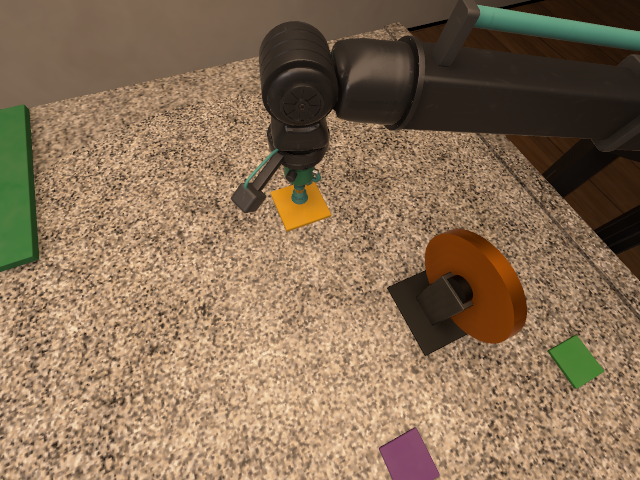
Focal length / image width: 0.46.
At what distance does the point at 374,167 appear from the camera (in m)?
0.738

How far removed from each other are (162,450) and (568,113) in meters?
0.701

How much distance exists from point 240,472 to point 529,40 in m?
3.546

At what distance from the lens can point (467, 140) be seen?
31.25 inches

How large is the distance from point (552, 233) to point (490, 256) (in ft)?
1.335

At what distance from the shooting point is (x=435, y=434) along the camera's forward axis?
0.498 metres

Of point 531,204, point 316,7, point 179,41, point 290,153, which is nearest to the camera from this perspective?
point 290,153

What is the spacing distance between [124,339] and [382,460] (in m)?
0.478

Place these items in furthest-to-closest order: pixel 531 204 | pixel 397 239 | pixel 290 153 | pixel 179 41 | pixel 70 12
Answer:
pixel 179 41, pixel 70 12, pixel 531 204, pixel 397 239, pixel 290 153

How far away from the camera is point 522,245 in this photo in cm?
66.3

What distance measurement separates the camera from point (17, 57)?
170.4 centimetres

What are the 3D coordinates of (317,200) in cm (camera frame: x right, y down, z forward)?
(-0.4, -5.8, 45.1)

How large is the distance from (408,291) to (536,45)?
313.0 centimetres

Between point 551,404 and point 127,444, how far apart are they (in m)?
0.700

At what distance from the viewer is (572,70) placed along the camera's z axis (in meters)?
0.323

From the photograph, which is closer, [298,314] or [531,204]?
[298,314]

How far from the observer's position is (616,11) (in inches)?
114.33

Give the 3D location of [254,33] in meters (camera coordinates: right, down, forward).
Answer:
(-0.455, -1.436, 2.122)

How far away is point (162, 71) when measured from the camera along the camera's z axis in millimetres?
2081

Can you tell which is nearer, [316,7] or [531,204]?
[531,204]

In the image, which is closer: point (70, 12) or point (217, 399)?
point (217, 399)

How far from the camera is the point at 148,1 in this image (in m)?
1.737

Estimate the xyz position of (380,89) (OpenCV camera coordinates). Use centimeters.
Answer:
(5.3, -13.1, 26.6)
